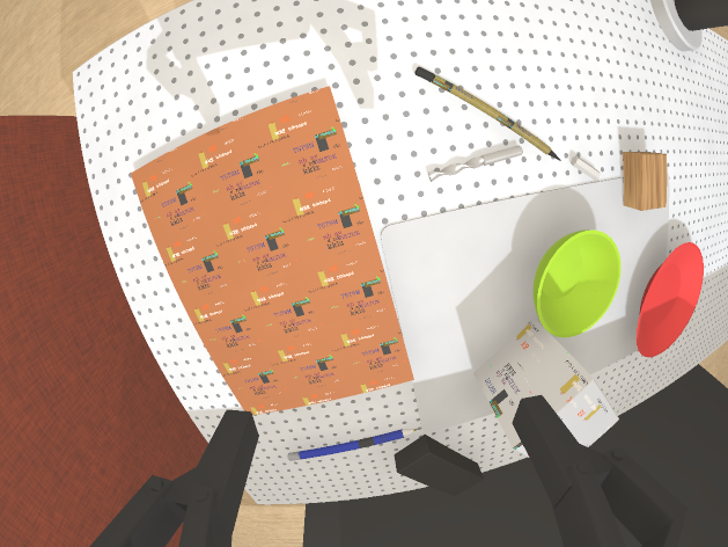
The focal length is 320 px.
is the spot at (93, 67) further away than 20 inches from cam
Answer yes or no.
No
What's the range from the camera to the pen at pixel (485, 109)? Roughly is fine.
8 inches
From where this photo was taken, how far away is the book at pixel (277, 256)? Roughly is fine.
9 inches
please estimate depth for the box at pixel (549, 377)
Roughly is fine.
8 inches
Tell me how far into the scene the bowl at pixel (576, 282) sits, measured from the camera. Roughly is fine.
10 inches
